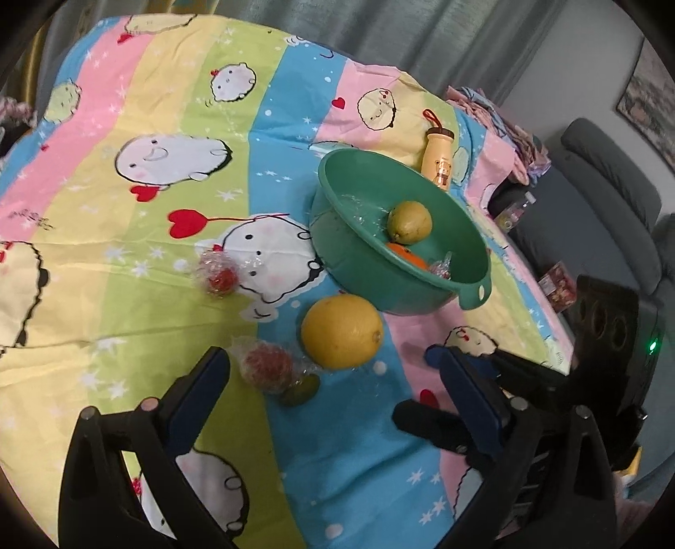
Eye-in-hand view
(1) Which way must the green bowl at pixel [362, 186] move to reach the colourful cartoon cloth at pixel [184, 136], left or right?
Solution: left
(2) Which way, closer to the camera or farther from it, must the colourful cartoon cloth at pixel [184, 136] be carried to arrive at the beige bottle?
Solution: farther
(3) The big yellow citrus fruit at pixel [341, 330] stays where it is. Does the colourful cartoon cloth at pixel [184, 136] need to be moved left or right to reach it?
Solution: right
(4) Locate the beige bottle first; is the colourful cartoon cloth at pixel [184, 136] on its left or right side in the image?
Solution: left
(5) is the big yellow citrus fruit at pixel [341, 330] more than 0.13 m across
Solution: no
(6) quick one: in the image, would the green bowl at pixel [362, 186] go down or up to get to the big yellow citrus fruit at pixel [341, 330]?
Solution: down
